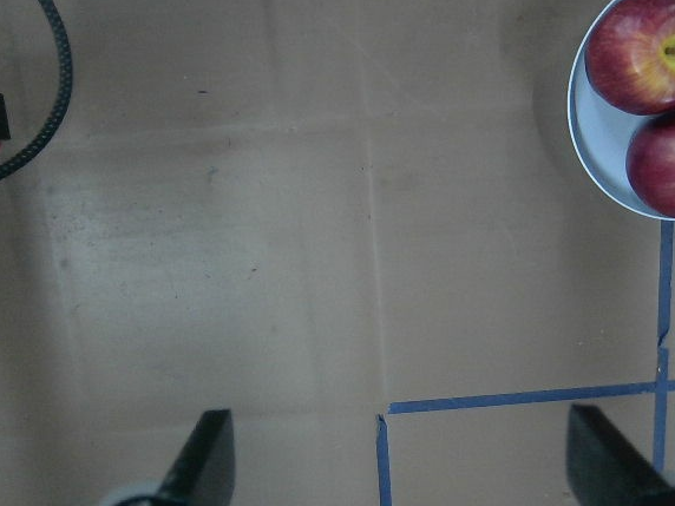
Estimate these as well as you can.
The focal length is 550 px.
Prompt: What is the full left/right, up/down, forward/back move of the jaws toward the apple at [654, 48]?
Response: right by 17.0 cm; up by 14.7 cm; forward by 19.3 cm

